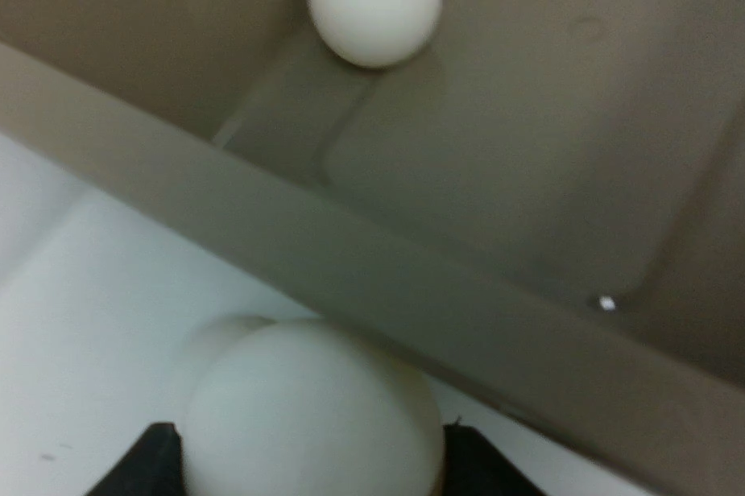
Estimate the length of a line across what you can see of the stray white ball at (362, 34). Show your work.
Actual size ≈ 3.4 cm
Edge pixels: (320, 34), (432, 34)
Size in the image = 432 - 320 = 112 px
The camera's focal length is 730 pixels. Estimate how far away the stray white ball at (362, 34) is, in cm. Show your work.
Distance from the camera = focal length * actual size / size in the image = 730 * 3.4 / 112 = 22.2 cm
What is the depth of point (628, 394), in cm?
8.3
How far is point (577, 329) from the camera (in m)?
0.088
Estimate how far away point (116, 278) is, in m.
0.231
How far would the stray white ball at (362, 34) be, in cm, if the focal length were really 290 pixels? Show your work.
Distance from the camera = focal length * actual size / size in the image = 290 * 3.4 / 112 = 8.8 cm
